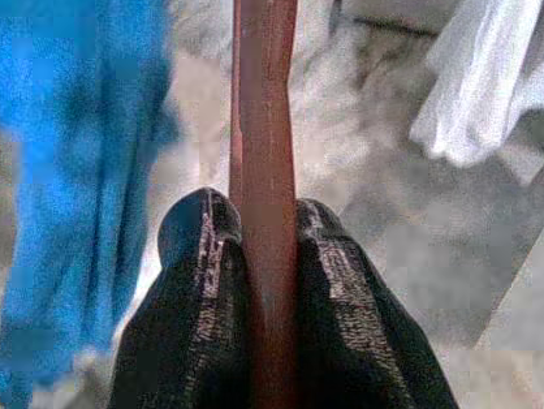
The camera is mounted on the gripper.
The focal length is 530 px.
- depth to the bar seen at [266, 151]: 9 cm
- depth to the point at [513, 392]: 82 cm
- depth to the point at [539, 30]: 74 cm
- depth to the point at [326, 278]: 7 cm
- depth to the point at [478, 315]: 88 cm
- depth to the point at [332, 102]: 111 cm
